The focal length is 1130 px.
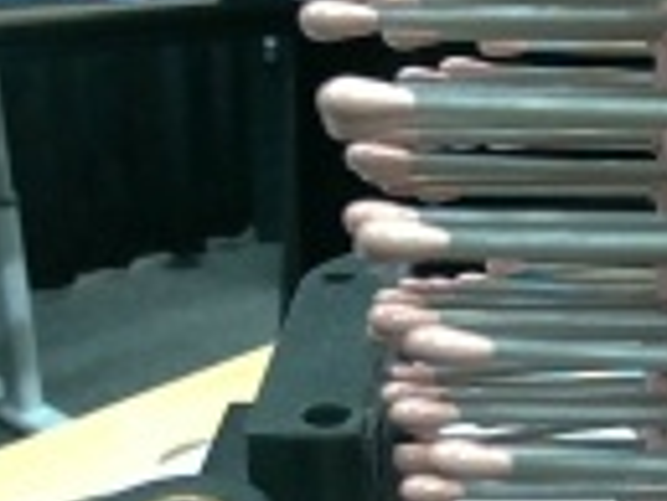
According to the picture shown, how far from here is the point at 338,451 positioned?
83mm

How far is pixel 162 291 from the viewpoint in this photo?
2518 mm

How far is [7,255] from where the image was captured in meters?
1.868

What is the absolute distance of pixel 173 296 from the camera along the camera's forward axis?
8.187 feet

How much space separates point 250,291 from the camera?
251.6cm

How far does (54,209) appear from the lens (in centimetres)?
243.3

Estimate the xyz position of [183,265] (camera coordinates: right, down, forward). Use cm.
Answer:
(-33.6, 4.3, 268.1)

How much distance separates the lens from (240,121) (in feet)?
8.708

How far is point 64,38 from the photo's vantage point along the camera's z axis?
129.3 centimetres

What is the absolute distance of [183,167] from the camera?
102.02 inches
